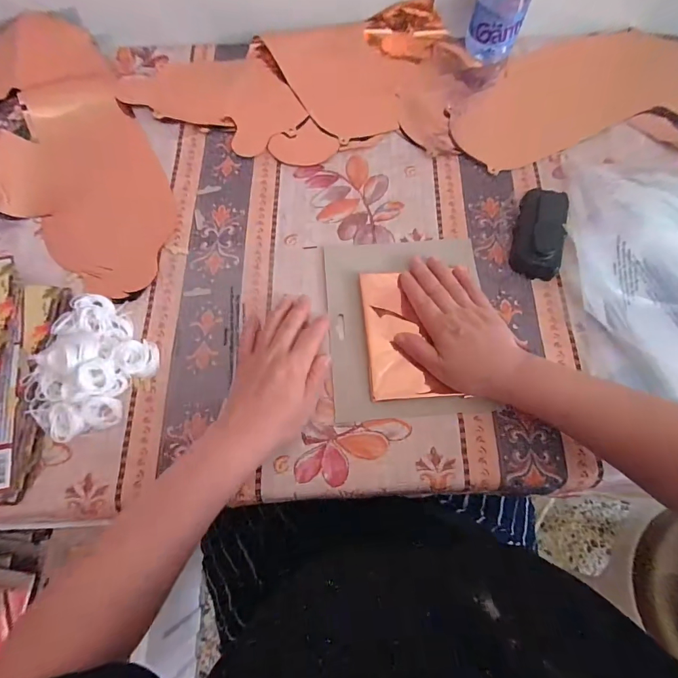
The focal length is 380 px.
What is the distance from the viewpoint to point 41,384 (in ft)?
1.148

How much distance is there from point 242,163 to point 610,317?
1.454 ft

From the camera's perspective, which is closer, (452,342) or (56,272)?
(452,342)

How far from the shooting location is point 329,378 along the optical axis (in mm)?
371

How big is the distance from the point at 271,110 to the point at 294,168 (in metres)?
0.090

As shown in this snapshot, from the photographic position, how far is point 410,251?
41.1 cm

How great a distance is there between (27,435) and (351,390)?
29.2cm

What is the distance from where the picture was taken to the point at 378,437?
0.347 meters

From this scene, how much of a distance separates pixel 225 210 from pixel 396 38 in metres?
0.360

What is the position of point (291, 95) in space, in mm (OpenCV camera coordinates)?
(-59, -306, 492)

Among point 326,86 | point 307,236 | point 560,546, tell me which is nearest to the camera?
point 307,236

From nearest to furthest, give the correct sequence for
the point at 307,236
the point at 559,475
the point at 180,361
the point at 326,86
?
the point at 559,475, the point at 180,361, the point at 307,236, the point at 326,86

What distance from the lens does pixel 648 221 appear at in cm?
40.2

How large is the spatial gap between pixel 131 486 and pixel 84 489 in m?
0.041

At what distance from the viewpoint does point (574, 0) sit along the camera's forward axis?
1.832 feet

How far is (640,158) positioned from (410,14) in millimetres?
355

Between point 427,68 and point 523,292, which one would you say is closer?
point 523,292

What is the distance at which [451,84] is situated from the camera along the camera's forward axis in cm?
50.8

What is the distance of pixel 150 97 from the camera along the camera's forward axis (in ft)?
1.636

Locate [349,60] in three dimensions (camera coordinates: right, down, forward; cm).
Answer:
(1.5, -36.6, 51.1)

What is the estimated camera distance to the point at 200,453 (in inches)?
13.09

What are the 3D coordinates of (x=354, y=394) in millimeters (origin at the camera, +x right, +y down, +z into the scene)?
(15, 55, 363)

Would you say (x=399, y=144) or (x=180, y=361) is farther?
(x=399, y=144)
